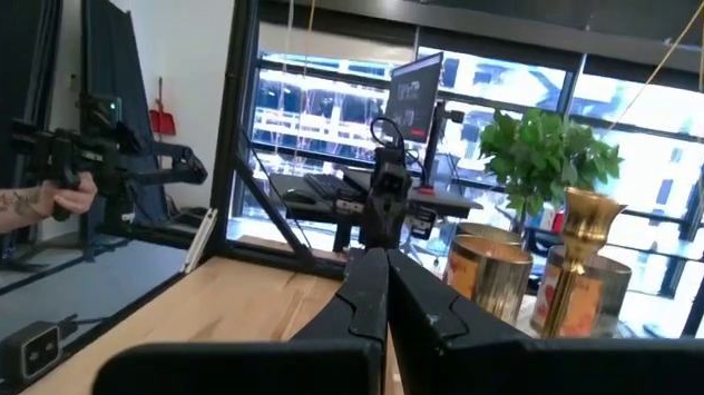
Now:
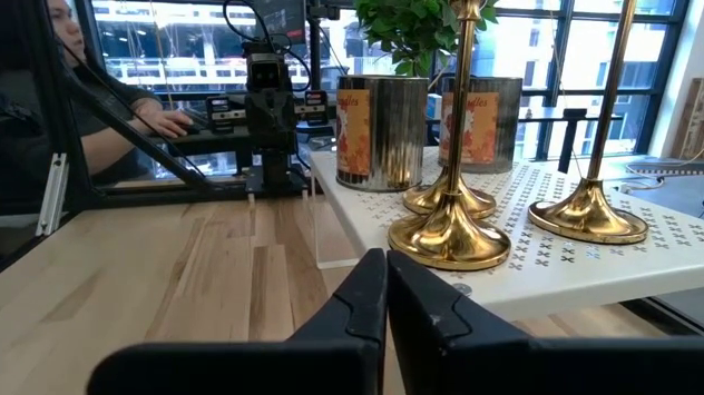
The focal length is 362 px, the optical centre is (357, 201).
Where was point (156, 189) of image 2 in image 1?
[270, 251]
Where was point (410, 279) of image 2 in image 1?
on the gripper
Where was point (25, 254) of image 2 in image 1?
[169, 286]
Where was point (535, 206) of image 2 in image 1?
out of view
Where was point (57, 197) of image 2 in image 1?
[201, 243]
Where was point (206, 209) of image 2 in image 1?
[306, 283]
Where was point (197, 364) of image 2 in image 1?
on the gripper
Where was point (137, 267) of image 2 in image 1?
[244, 326]
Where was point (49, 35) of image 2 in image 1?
[236, 123]
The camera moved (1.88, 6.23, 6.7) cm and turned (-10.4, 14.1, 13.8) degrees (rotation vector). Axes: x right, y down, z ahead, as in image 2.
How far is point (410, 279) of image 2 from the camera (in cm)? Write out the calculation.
In image 1: it moves with the camera, so can't triangulate
Depth by eye ~ 8.2 cm
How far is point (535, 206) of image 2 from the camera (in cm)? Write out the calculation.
In image 1: out of view, so can't triangulate
Depth by eye ~ 24.7 cm
